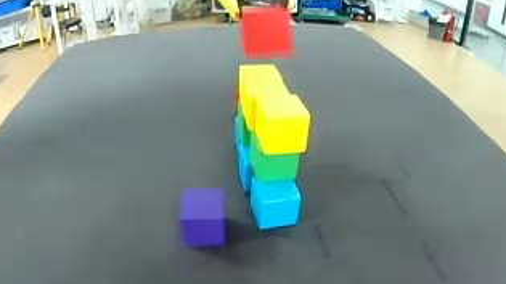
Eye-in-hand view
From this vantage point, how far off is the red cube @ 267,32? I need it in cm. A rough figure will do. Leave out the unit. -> 20
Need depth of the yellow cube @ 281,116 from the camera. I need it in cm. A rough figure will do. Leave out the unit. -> 21
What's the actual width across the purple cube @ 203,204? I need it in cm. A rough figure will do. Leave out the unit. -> 3
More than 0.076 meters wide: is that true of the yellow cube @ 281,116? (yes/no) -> no
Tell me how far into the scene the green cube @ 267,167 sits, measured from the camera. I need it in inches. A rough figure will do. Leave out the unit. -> 9
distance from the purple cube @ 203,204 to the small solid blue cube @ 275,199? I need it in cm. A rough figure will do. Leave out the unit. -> 5
